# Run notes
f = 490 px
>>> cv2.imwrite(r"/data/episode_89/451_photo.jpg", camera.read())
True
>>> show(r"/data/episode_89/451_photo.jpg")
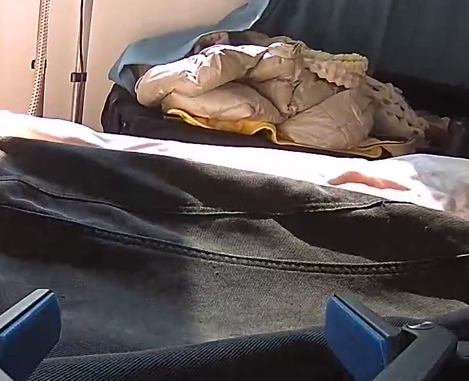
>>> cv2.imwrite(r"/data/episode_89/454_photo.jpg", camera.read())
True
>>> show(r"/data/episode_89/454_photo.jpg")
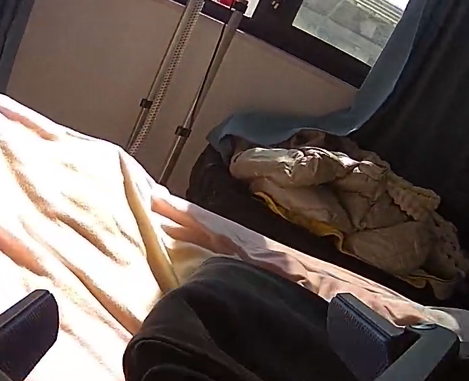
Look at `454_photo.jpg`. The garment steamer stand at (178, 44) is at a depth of 4.4 feet.
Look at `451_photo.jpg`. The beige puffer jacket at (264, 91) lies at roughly 4.2 feet from the camera.
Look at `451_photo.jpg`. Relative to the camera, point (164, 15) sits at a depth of 5.2 feet.
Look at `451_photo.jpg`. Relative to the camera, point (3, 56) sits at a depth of 4.9 feet.
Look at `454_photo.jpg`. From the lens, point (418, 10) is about 5.1 feet away.
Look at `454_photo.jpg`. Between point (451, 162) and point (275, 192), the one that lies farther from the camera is point (451, 162).
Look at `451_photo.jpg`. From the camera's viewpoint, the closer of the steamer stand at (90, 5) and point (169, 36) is the steamer stand at (90, 5).
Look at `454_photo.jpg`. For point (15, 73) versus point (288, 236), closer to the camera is point (288, 236).
